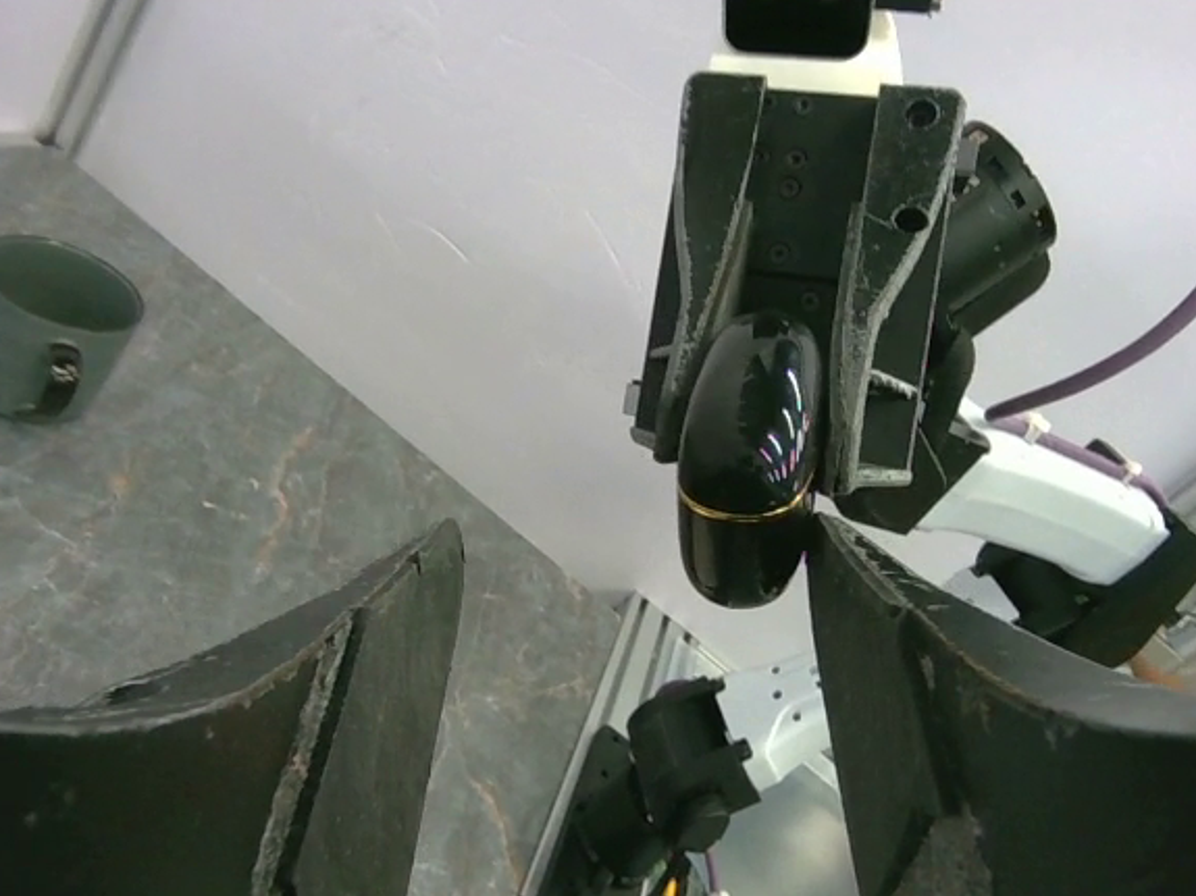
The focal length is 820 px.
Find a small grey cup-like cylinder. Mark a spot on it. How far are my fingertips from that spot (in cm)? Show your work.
Where the fingertips would meet: pixel (633, 539), depth ≈ 14.9 cm
Small grey cup-like cylinder: pixel (28, 371), depth ≈ 48.4 cm
Ahead = object depth − fingertip depth = 48.4 − 14.9 = 33.5 cm
Right of the fingertips ≈ -36.8 cm
Down from the fingertips ≈ -5.9 cm
Straight-line distance = √(ahead² + right² + down²) = √(33.5² + (-36.8)² + (-5.9)²) = 50.1 cm
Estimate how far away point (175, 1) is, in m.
0.734
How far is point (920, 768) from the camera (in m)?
0.088
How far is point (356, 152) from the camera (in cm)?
75.3
